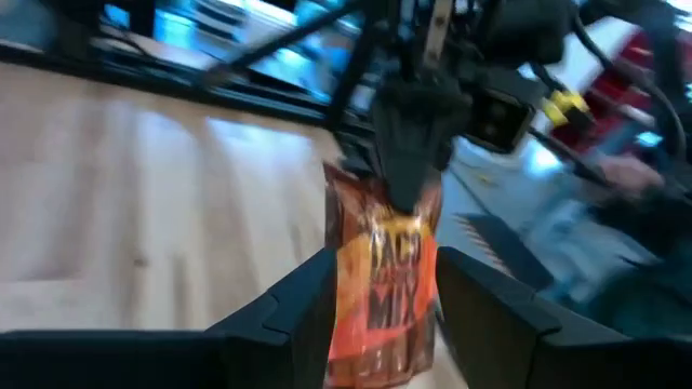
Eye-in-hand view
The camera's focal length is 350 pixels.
please estimate depth for the surface at (134, 69)
=> 43.9 centimeters
How far away does the surface at (463, 272) sit from the point where this was shot?
=> 7.9 centimeters
depth from camera for the surface at (175, 69)
=> 47.4 centimeters
The surface at (523, 133) — depth?
=> 23.5 centimeters
What distance is the surface at (69, 109) from the camera at?
=> 36.5 centimeters
